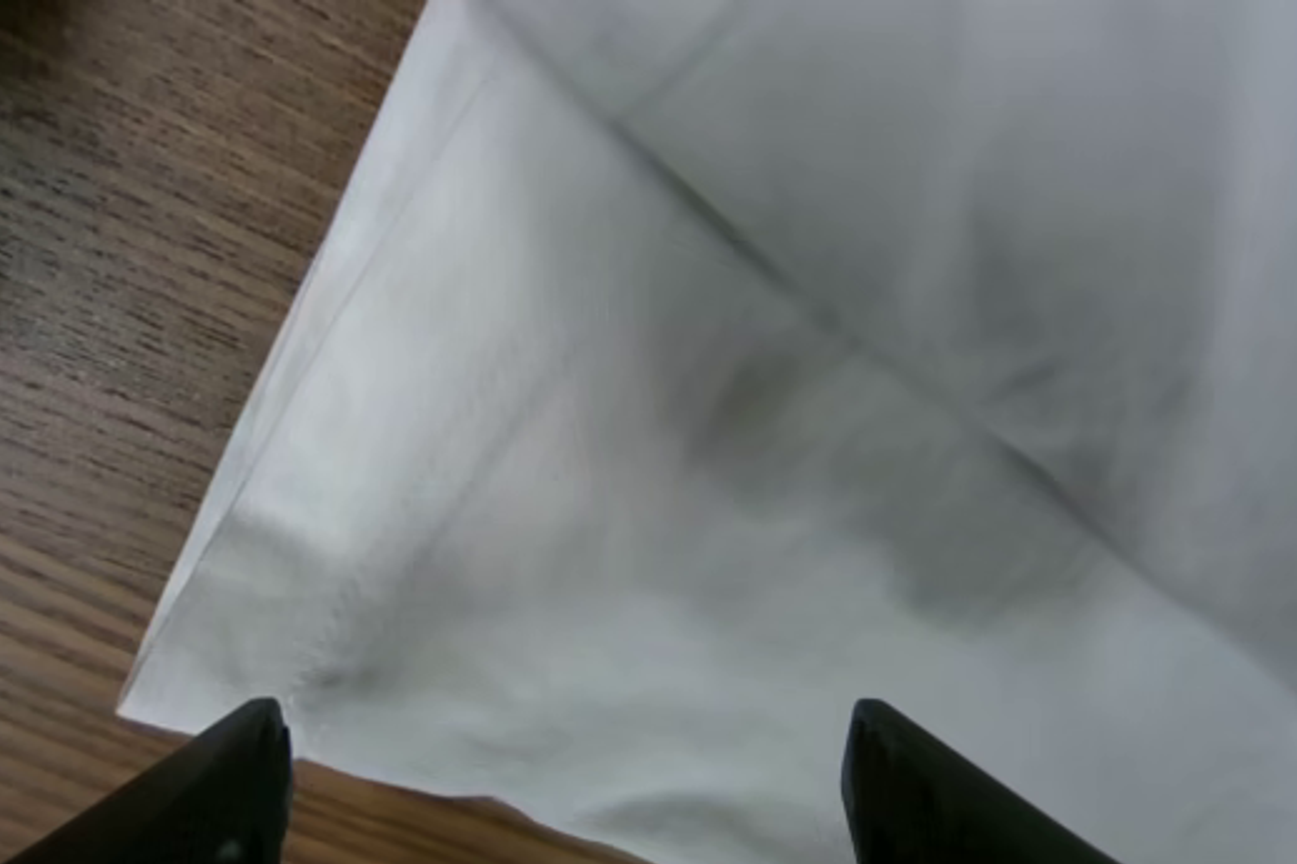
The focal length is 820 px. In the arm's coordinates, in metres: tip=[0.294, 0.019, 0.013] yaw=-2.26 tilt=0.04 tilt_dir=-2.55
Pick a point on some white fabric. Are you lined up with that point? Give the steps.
White fabric: pixel (787, 266)
Spot straight below the gripper: (561, 602)
Gap right in the image ≈ 0.027 m
Gap up in the image ≈ 0.049 m
Image right, in the arm's axes = (cos(yaw), sin(yaw)) = (cos(-2.26), sin(-2.26)) = (-0.636, -0.772)
Image up, in the arm's axes = (-sin(yaw), cos(yaw)) = (0.772, -0.636)
Move = gap right × image right + gap up × image up = 0.027 × (-0.636, -0.772) + 0.049 × (0.772, -0.636) = (0.021, -0.052) m
Goal = tip + move = (0.294, 0.019) + (0.021, -0.052) = (0.315, -0.033) m
Distance to move = √(0.021² + (-0.052)²) = 0.056 m
Lined up (within 0.02 m)? 0.056 ≥ 0.02, so no
